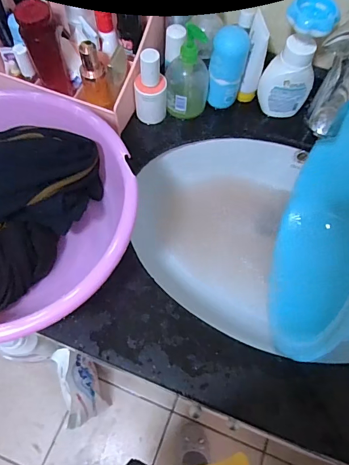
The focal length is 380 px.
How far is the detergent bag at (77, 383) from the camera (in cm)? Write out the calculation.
Edges: (64, 347), (82, 424)
Real span ≈ 21.8 cm
Span in pixels = √((82 - 64)² + (424 - 347)²) = 79 px
Depth = focal length × real span / span in pixels = 380 × 21.8 / 79 = 104.9 cm
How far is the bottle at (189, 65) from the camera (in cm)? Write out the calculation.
Edges: (189, 22), (194, 118)
Real span ≈ 15.2 cm
Span in pixels = √((194 - 189)² + (118 - 22)²) = 96 px
Depth = focal length × real span / span in pixels = 380 × 15.2 / 96 = 60.2 cm
